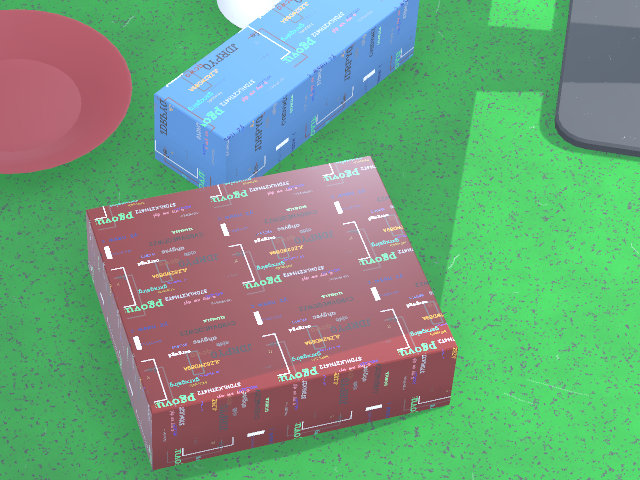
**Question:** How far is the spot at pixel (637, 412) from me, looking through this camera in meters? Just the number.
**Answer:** 1.39

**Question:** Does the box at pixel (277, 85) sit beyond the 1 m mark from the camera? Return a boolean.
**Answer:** true

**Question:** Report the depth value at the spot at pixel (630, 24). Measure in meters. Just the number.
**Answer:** 1.63

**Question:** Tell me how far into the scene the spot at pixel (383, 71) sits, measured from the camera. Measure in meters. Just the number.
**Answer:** 1.58

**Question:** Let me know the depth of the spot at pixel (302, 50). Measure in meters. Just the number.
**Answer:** 1.51

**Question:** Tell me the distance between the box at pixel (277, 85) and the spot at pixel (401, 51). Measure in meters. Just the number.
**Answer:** 0.14

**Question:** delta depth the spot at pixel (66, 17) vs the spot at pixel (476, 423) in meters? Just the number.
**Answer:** 0.22

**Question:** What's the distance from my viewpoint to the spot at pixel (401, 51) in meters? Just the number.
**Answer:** 1.59

